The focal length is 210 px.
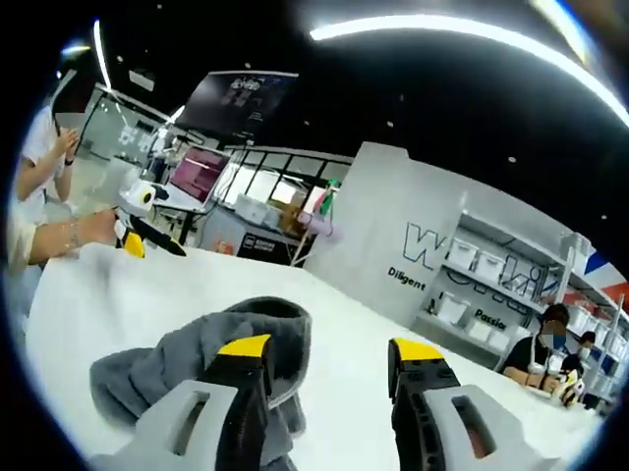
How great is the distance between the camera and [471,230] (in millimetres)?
2075

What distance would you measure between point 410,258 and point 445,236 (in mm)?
552

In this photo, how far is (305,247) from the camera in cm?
303.5

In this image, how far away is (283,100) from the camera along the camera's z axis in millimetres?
628

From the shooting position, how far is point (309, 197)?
416.3cm

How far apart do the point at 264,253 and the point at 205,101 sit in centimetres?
204.4

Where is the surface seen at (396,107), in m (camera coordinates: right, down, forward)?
(0.832, -1.629, 1.961)

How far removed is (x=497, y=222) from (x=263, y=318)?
9.654ft

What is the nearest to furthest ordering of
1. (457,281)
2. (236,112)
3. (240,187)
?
(236,112), (457,281), (240,187)

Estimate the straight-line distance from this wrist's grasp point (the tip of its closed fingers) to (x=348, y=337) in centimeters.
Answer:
48.8

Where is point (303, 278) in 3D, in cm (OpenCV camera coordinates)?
(-11.5, 16.7, 103.4)

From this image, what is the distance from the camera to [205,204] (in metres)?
0.71

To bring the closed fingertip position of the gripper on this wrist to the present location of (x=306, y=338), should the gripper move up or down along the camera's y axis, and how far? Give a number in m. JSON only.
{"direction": "down", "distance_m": 0.043}

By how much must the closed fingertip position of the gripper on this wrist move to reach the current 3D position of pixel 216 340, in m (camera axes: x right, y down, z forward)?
(-0.127, 0.045, 0.054)

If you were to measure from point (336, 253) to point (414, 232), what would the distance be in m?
1.09

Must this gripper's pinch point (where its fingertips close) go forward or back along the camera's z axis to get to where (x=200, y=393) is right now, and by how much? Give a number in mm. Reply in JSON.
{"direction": "back", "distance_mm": 74}

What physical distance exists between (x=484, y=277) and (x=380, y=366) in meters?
1.75

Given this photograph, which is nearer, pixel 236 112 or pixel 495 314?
pixel 236 112

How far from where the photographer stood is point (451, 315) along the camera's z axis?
1760mm

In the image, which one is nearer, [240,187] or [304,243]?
[304,243]

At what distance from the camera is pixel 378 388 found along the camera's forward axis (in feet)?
1.14

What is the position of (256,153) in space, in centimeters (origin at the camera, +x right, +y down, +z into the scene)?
(-209.4, -274.4, 555.0)

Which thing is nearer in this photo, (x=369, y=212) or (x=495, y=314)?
(x=495, y=314)

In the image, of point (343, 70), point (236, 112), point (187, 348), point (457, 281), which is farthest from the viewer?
point (457, 281)

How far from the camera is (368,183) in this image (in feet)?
9.39

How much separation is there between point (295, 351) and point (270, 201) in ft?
11.19

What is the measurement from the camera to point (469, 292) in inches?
81.03
